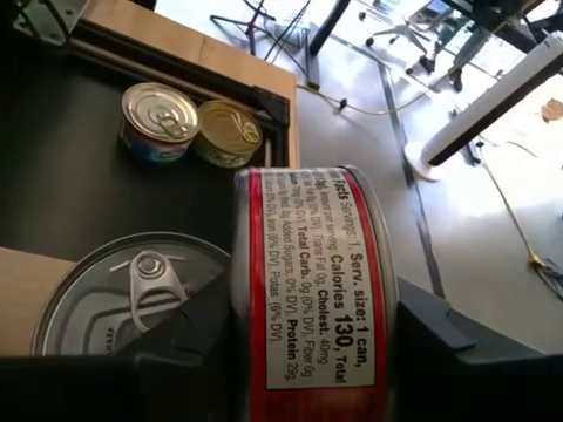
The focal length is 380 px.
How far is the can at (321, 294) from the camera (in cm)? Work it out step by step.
True size: about 3.4 cm
Endpoints: (231, 294), (397, 294)
Size in the image = 397 - 231 = 166 px
Distance from the camera = focal length * true size / size in the image = 380 * 3.4 / 166 = 7.8 cm
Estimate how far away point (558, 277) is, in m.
2.36
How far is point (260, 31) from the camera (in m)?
2.32
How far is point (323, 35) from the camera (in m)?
2.39
